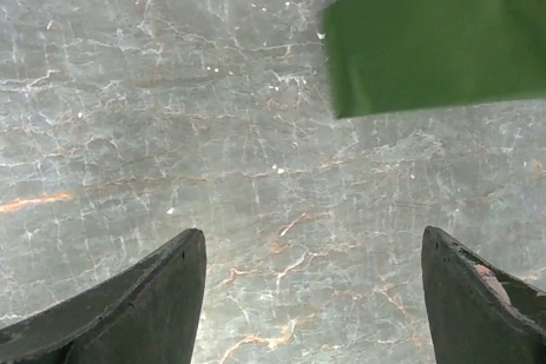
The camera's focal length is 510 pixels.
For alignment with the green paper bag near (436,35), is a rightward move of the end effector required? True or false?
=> True.
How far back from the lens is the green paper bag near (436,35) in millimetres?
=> 374 mm.
